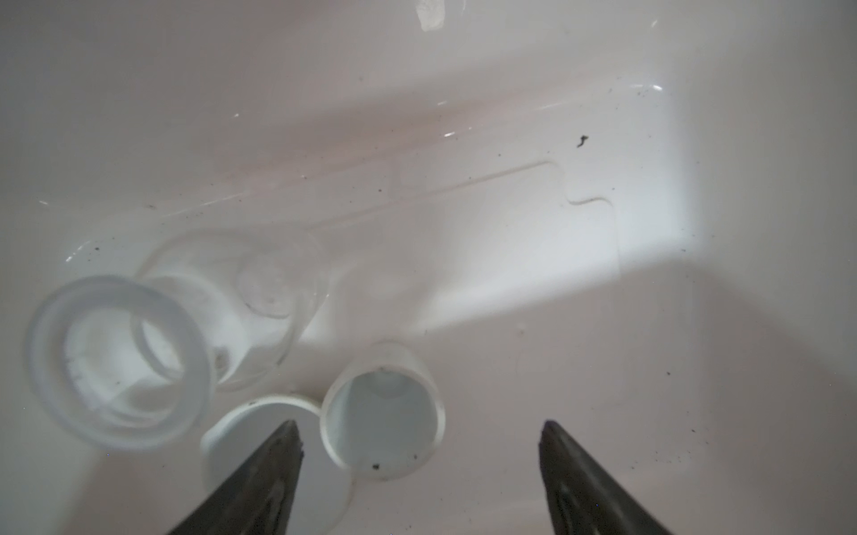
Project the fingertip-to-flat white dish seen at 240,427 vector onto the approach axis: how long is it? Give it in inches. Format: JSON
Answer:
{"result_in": 1.0}
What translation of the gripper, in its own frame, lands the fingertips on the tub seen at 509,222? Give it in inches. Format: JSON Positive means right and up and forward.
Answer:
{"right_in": 1.7, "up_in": 1.7, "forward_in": 2.6}
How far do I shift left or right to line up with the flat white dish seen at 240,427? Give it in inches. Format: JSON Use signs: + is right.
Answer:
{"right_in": -2.9}
